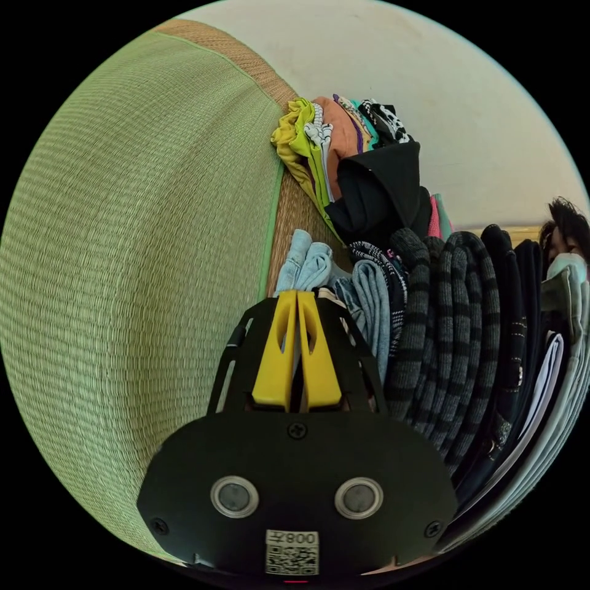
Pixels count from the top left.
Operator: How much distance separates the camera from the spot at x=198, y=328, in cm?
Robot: 12.4 cm
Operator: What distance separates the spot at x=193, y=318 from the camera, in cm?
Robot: 12.1 cm
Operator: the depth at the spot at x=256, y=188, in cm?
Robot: 18.7 cm
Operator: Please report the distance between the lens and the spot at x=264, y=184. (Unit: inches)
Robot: 7.9 in
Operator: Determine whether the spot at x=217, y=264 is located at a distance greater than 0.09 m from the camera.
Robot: Yes
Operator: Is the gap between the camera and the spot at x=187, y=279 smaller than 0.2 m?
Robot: Yes
